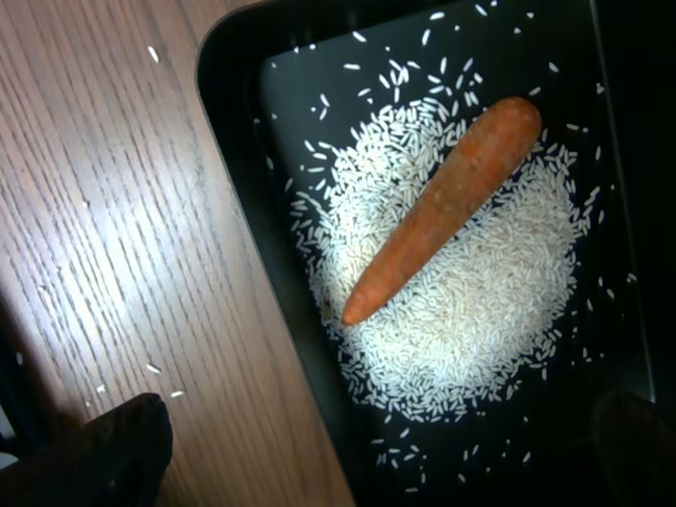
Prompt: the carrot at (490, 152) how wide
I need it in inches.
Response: roughly 0.9 inches

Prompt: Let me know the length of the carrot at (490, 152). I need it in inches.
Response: roughly 5.1 inches

